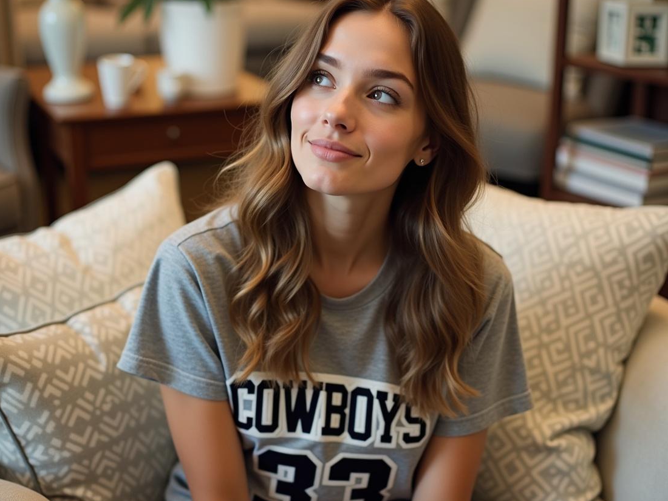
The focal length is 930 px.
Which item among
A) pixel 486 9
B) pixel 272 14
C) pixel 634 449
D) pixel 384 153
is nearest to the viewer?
pixel 384 153

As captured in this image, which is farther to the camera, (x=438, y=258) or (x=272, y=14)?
(x=272, y=14)

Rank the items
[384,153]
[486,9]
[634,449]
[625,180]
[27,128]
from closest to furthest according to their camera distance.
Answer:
[384,153]
[634,449]
[625,180]
[27,128]
[486,9]

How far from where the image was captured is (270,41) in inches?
179

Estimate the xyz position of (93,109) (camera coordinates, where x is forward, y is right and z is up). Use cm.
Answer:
(268, -70, 41)

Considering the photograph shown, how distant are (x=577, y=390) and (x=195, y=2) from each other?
1.79 metres

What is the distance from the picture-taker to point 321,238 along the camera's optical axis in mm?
1239

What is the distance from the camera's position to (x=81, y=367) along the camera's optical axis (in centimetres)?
123

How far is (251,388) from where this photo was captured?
1190mm

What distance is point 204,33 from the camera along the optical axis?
9.02 feet

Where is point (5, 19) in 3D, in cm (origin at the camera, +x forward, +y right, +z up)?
(302, -107, 75)

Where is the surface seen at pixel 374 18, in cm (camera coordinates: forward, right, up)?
(112, 5, 28)

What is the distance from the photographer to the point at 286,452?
1.21 meters

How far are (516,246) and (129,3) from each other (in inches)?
72.3

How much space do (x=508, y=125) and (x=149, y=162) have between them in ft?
3.79

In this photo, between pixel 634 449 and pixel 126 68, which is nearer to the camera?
pixel 634 449

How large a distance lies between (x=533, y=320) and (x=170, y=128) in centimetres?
163

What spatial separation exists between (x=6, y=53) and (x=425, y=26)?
2294mm

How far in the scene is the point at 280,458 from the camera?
121 centimetres

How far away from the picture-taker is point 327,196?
1194mm

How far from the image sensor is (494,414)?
1266 millimetres

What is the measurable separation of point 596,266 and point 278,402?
0.54 metres

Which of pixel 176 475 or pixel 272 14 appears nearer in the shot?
pixel 176 475
